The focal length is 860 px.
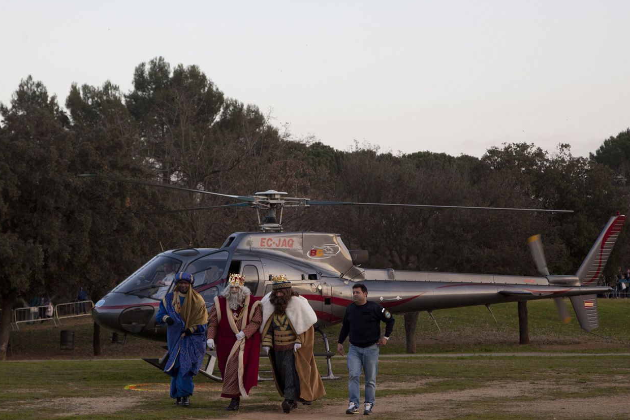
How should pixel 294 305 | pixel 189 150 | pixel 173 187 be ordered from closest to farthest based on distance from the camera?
1. pixel 294 305
2. pixel 173 187
3. pixel 189 150

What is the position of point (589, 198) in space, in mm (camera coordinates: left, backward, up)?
(-17609, -55888, 749)

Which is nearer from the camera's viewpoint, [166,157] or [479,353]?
[479,353]

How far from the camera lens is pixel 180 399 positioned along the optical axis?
501 inches

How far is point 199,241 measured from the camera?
41150 millimetres

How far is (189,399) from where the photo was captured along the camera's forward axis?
42.1ft

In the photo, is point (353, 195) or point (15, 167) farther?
point (353, 195)

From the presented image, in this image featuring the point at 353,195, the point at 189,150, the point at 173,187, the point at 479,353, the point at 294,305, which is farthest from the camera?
the point at 189,150

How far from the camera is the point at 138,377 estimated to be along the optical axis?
17.0 metres

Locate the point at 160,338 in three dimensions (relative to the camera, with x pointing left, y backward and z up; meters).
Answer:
(3.01, -16.69, -2.51)

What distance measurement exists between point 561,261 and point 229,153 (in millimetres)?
18286

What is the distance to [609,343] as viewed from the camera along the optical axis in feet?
112

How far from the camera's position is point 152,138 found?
160 ft

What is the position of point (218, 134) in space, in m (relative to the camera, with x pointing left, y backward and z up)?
(6.36, -56.56, 4.97)

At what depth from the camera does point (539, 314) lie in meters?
40.8

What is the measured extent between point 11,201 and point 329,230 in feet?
44.3

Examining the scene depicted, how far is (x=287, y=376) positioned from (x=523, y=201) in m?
32.2

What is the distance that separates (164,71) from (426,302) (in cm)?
5307

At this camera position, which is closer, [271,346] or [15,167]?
[271,346]

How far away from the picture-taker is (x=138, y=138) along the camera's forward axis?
152 ft

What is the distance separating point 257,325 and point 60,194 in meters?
21.8

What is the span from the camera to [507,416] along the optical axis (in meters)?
11.5

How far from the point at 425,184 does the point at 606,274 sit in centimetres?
2211
